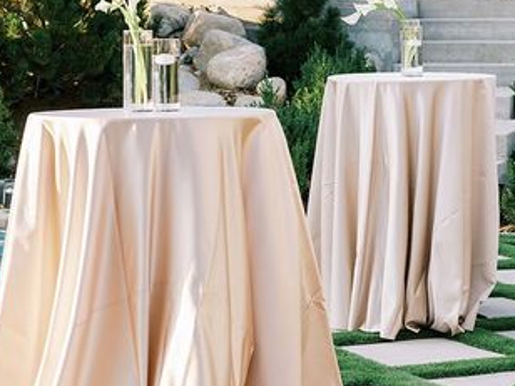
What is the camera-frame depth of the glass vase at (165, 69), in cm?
509.4
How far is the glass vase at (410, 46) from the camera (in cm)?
730.9
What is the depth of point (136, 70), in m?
5.25
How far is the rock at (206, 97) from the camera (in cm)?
1278.1
